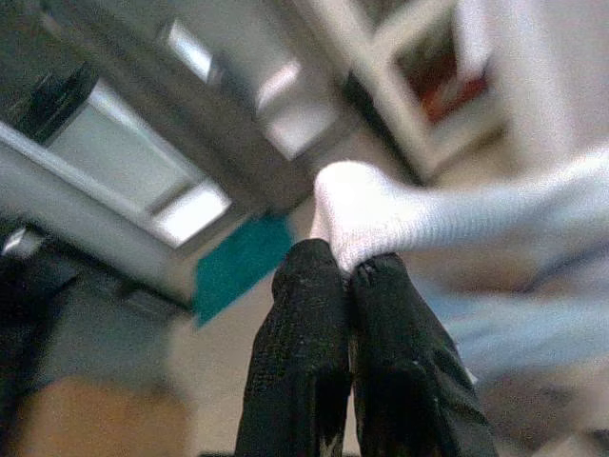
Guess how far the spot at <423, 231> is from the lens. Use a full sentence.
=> In camera coordinates, the spot at <423, 231> has a depth of 8.3 centimetres.
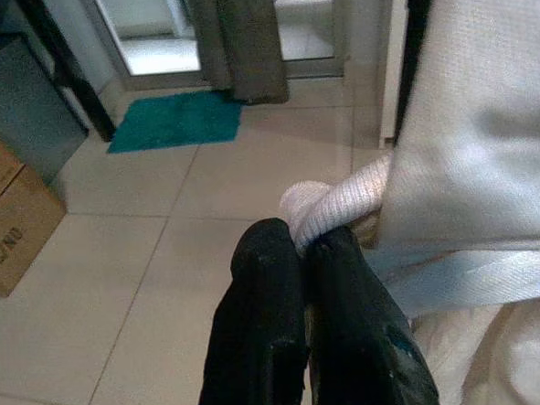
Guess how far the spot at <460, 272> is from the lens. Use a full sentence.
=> In camera coordinates, the spot at <460, 272> has a depth of 8.7 centimetres.
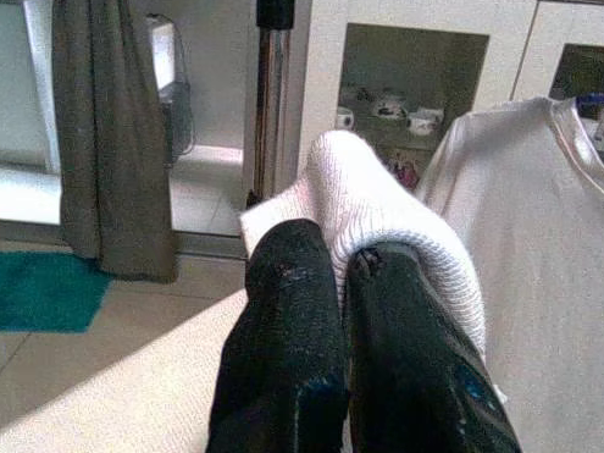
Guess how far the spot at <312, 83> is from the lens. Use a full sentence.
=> In camera coordinates, the spot at <312, 83> has a depth of 84.7 centimetres.
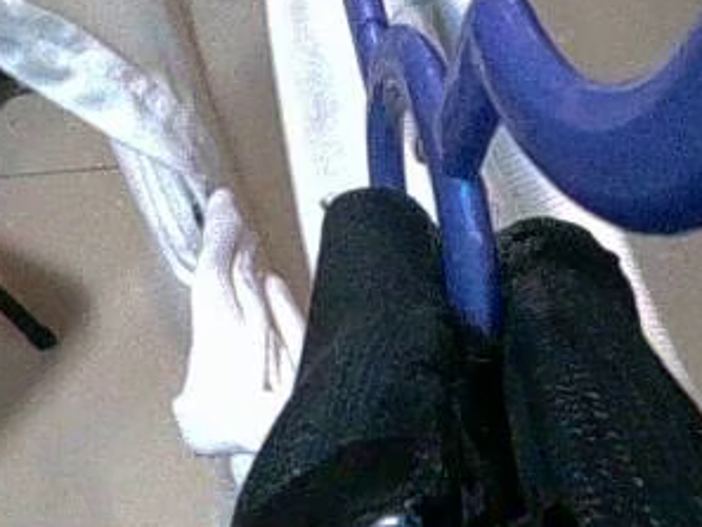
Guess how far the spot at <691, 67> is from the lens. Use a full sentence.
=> In camera coordinates, the spot at <691, 67> has a depth of 5.9 centimetres.
